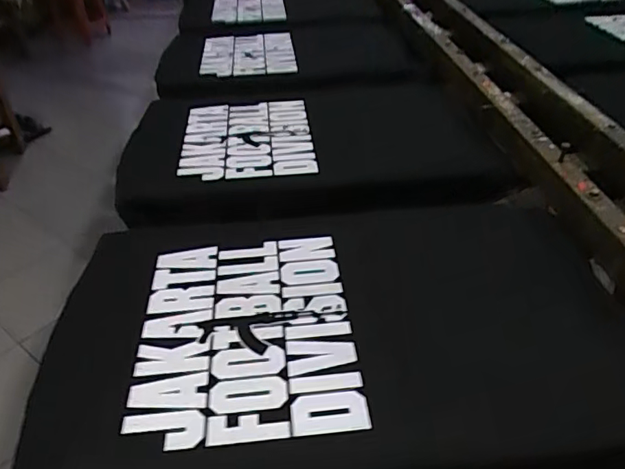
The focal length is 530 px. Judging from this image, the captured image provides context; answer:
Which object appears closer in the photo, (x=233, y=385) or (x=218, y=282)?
(x=233, y=385)

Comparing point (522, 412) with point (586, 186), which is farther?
point (586, 186)

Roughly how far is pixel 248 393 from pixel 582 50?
1319 mm

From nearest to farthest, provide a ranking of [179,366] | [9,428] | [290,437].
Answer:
1. [290,437]
2. [179,366]
3. [9,428]

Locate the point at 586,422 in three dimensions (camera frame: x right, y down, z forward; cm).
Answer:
(32.0, 22.0, 61.9)

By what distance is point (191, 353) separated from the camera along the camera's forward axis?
0.59 meters

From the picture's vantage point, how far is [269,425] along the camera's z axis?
1.678ft

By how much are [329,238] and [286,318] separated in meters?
0.16

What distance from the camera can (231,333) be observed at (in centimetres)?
60.8

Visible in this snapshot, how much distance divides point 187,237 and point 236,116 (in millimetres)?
438

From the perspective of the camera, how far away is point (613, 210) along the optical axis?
2.324 ft

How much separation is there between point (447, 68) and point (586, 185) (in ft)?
1.75

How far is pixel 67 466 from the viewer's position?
472mm

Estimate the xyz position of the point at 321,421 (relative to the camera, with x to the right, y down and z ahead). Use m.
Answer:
(0.009, 0.181, 0.513)

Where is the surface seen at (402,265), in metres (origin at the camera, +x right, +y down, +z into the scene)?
(0.137, 0.047, 0.804)

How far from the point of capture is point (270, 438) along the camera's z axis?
0.50 meters

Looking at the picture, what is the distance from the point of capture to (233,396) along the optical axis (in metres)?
0.54

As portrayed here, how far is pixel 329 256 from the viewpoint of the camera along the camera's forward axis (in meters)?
0.71

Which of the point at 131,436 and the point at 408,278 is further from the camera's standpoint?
the point at 408,278

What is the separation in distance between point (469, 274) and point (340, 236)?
0.22 meters

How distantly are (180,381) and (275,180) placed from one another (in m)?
0.41

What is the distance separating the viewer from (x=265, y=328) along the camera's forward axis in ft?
2.00

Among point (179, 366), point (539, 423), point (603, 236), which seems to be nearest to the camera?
point (179, 366)
